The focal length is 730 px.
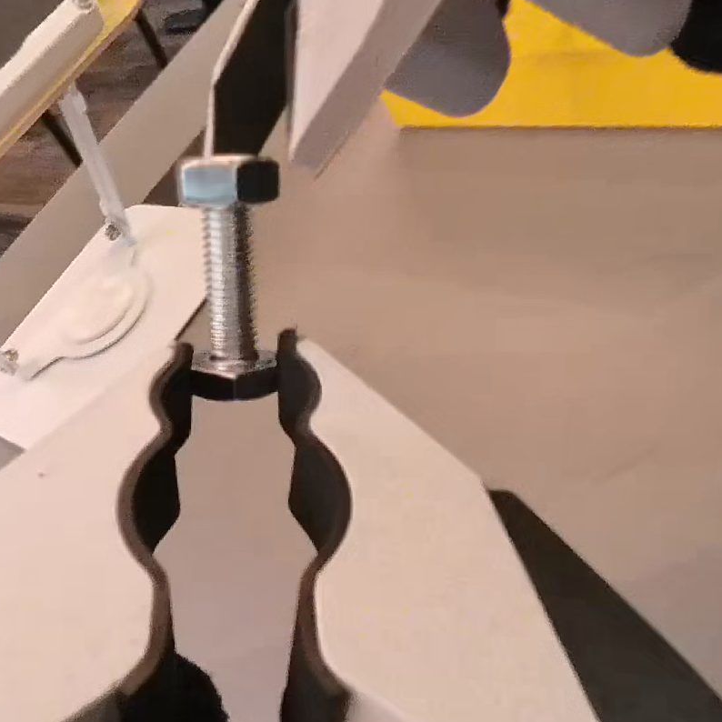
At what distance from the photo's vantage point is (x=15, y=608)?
71 mm

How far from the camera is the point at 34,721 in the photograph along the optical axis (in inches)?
2.35

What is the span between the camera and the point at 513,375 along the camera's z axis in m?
0.371

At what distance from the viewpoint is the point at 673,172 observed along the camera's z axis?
421mm

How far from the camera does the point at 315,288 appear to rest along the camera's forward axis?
462mm

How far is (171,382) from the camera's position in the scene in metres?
0.114

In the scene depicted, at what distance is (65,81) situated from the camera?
1.376ft
